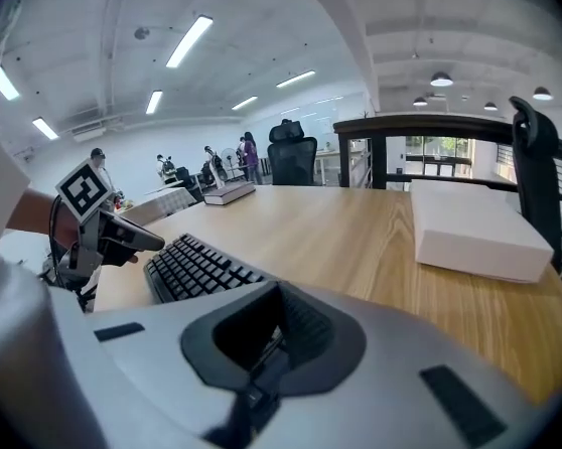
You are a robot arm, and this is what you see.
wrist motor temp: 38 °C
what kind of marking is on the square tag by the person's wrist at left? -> It has a black and white blocky pattern, like a fiducial marker.
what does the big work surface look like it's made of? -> Light wood or wood laminate
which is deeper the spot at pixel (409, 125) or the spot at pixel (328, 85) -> The spot at pixel (328, 85).
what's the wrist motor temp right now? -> The wrist motor is at 38 °C.
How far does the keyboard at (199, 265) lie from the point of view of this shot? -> 22 centimeters.
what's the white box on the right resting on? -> The white box is resting on the desk.
